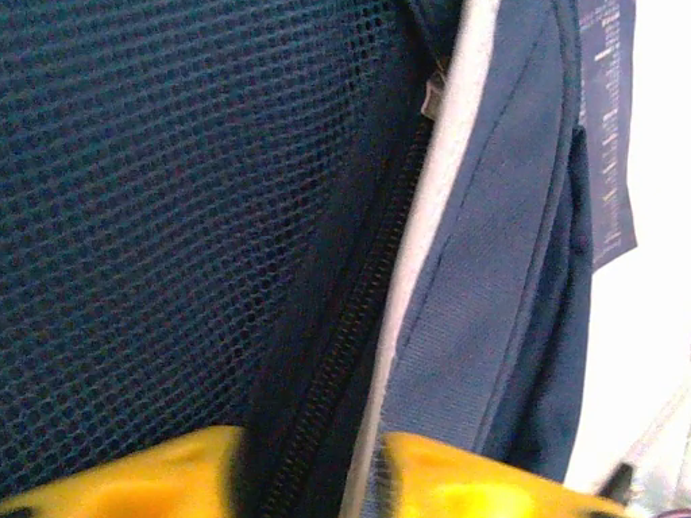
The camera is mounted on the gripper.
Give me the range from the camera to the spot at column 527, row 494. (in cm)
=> 7.0
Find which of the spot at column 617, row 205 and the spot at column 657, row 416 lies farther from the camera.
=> spot at column 657, row 416
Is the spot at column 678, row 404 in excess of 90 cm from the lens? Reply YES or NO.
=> NO
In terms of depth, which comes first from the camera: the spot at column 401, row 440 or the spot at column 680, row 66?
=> spot at column 401, row 440
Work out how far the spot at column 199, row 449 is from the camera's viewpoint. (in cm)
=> 7.9
